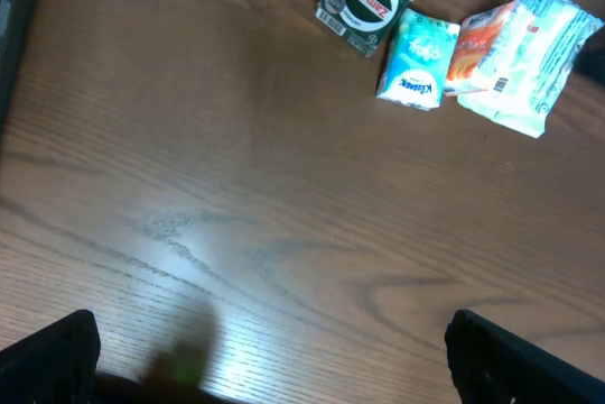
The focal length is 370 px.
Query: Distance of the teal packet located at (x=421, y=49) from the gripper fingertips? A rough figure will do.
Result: about 12 inches
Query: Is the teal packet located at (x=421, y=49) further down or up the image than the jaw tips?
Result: up
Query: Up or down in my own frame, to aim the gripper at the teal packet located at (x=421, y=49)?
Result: up
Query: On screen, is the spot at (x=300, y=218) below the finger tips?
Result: no
